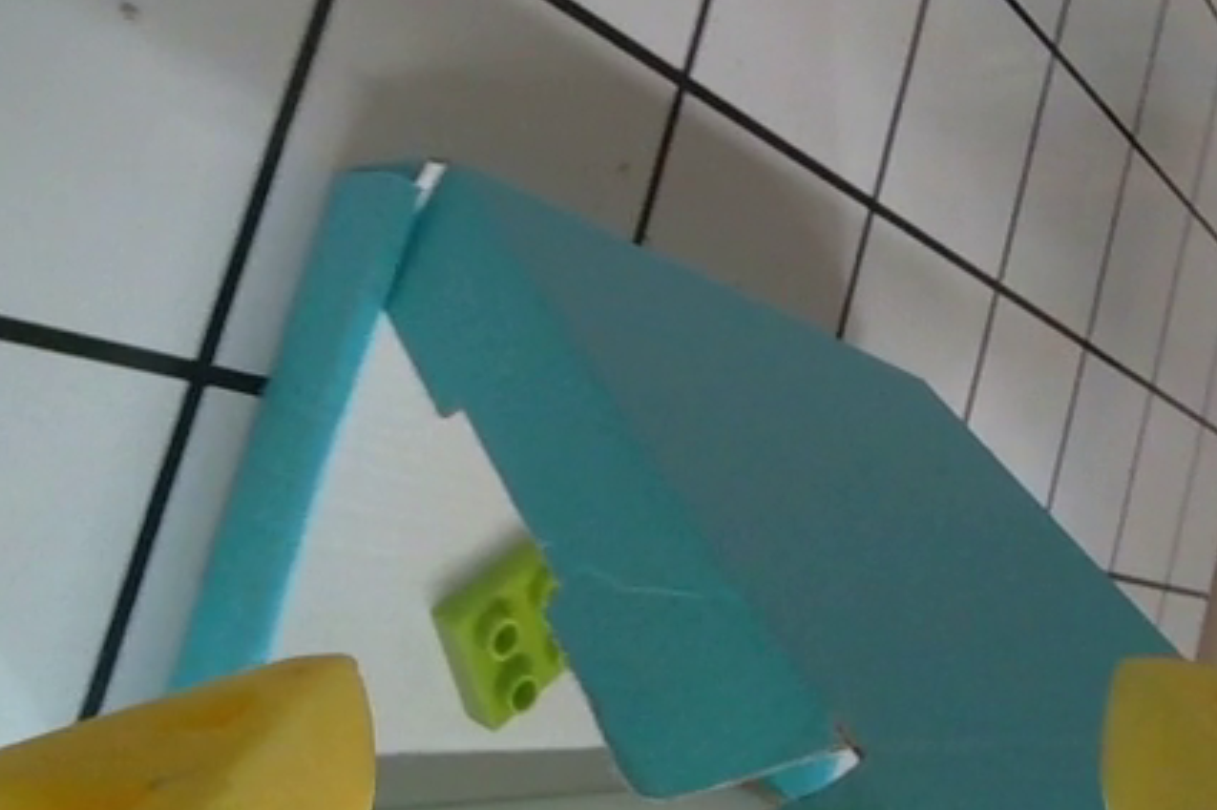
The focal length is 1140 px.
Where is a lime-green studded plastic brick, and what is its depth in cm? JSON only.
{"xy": [505, 656], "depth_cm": 25.4}
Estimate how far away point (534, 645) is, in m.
0.26
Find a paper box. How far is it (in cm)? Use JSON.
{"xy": [811, 585], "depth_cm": 16.2}
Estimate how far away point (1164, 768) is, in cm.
8.1
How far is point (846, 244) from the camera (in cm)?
36.1
